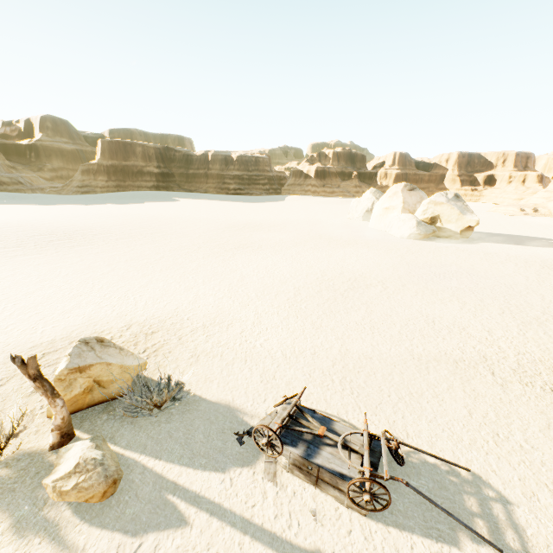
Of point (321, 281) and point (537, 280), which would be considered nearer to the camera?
point (321, 281)

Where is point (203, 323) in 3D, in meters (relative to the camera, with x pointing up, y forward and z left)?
(-1.92, 11.27, 2.98)

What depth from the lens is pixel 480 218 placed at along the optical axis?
159 feet

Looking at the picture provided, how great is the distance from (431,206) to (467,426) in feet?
93.4

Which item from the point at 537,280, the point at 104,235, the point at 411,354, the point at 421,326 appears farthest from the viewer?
the point at 104,235

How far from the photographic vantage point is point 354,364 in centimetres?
900

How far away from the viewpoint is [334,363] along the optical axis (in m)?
9.02

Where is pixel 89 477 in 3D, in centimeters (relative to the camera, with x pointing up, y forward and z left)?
(-358, 493, 334)

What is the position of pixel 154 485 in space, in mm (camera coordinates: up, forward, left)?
(-4021, 5328, 2356)

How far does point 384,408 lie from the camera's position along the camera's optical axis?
728 centimetres

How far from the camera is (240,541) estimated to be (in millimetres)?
4535

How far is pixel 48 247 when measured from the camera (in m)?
22.3

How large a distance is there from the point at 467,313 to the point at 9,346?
1828 centimetres

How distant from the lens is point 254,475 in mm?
5543

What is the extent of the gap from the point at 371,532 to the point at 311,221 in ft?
123

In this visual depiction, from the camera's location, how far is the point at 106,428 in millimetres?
6504

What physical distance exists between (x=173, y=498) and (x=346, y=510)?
125 inches

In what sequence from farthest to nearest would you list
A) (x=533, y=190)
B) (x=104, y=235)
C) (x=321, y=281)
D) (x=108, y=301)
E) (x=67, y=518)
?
(x=533, y=190) > (x=104, y=235) > (x=321, y=281) > (x=108, y=301) > (x=67, y=518)

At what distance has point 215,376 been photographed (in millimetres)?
8289

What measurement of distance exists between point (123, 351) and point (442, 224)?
106 ft

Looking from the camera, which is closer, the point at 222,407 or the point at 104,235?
the point at 222,407

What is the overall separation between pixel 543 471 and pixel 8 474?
10852 millimetres

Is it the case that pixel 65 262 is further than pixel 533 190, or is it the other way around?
pixel 533 190
